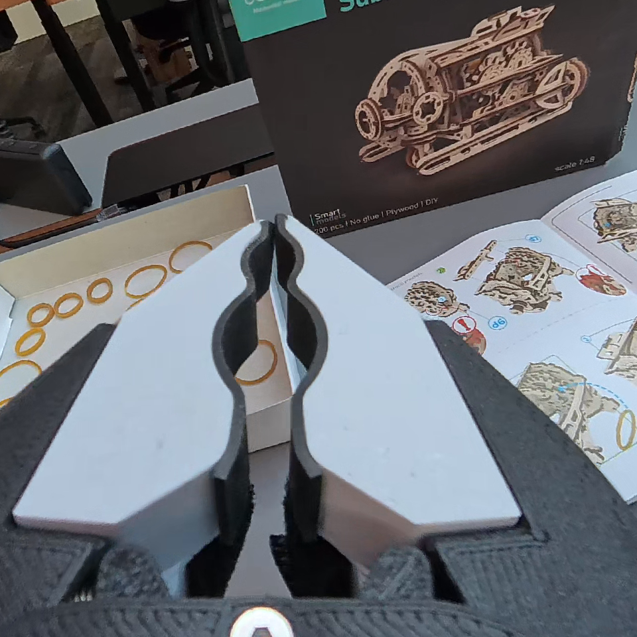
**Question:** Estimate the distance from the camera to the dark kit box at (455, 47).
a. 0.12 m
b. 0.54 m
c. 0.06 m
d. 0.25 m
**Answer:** d. 0.25 m

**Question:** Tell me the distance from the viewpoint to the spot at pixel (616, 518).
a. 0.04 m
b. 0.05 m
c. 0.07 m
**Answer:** c. 0.07 m

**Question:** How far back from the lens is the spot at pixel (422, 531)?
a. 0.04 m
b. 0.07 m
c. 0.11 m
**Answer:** b. 0.07 m

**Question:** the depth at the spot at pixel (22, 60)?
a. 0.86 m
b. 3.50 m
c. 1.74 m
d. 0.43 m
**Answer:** b. 3.50 m

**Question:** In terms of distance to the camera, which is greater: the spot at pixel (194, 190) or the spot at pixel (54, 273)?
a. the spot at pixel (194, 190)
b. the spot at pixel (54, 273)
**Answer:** a. the spot at pixel (194, 190)

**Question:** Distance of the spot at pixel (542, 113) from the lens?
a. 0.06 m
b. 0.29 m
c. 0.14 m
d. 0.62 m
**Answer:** b. 0.29 m

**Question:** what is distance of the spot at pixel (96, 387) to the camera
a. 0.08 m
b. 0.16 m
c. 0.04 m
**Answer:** a. 0.08 m

